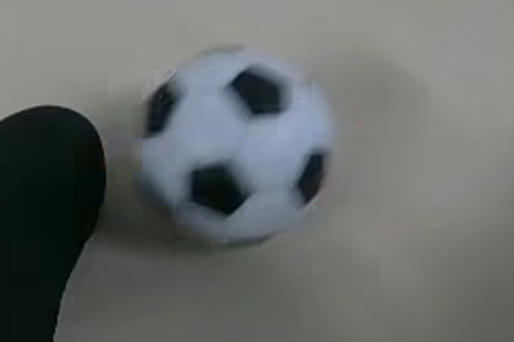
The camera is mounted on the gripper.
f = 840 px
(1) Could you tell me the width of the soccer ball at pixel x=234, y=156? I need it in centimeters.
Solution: Maybe 2.1 cm.
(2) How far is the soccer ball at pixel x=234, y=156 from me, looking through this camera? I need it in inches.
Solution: Roughly 3.5 in.
